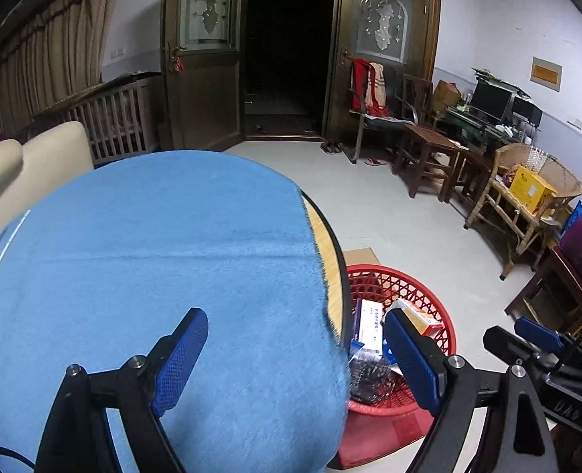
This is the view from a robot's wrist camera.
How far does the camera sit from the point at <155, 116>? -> approximately 1.700 metres
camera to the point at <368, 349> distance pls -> approximately 0.321 metres
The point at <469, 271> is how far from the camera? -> approximately 1.189 metres
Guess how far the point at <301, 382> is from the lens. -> approximately 0.199 metres
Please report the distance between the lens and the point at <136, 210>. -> approximately 0.397 metres
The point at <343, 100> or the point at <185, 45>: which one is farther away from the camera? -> the point at <343, 100>
